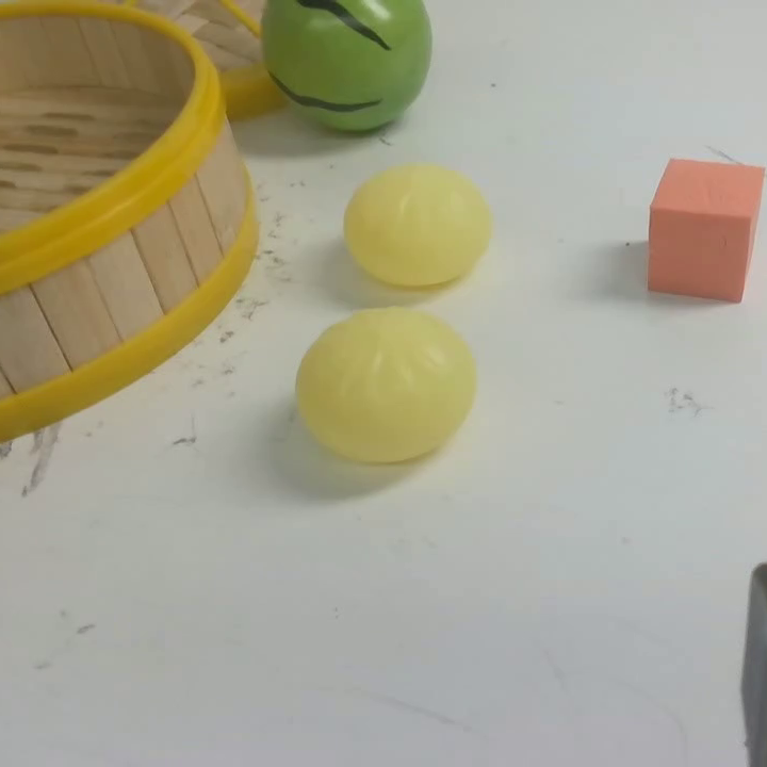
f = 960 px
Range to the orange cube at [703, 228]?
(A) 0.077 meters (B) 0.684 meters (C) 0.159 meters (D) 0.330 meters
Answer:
D
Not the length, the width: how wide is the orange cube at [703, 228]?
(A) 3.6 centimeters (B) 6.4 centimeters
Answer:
A
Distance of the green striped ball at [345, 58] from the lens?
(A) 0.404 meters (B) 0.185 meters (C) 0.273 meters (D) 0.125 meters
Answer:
A
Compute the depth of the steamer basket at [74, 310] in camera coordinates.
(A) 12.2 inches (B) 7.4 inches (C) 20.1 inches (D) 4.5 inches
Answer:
A
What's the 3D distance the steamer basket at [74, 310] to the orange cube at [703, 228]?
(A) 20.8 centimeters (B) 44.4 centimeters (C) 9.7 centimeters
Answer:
A
